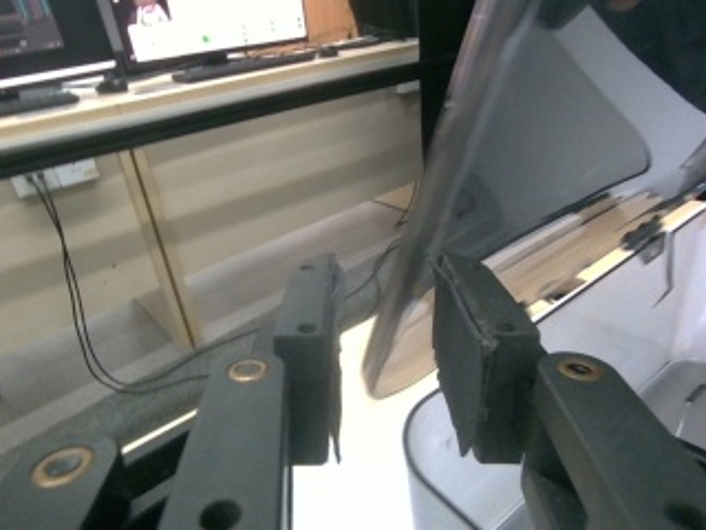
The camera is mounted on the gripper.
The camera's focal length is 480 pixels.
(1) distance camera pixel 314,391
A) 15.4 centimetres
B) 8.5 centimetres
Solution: B)
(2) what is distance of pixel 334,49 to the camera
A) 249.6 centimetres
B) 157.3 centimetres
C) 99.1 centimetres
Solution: B)
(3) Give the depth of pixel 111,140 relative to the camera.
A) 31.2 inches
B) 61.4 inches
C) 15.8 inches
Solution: A)
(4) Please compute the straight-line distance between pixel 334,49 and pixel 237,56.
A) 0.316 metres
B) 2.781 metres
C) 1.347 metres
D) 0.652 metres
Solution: A)
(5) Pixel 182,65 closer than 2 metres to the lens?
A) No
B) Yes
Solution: B)
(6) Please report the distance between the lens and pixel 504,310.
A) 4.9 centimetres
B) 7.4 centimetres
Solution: B)
